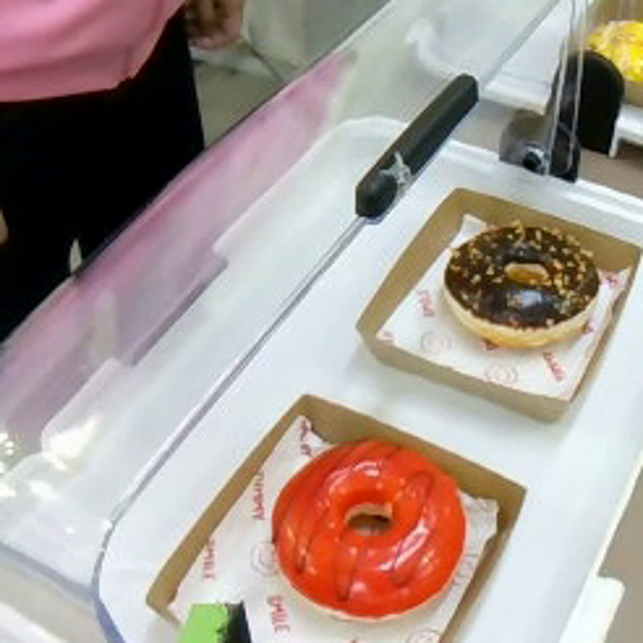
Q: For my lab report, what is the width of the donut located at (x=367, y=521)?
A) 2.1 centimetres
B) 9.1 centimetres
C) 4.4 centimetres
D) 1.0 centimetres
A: B
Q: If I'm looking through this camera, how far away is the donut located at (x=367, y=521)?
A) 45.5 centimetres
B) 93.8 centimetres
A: A
